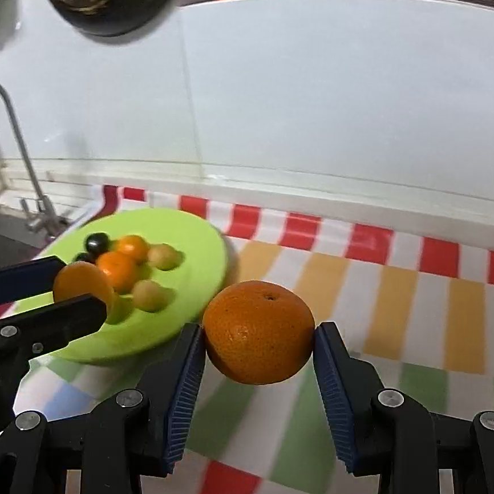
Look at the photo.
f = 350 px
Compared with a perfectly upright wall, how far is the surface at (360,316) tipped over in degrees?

90

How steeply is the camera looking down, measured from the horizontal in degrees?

37

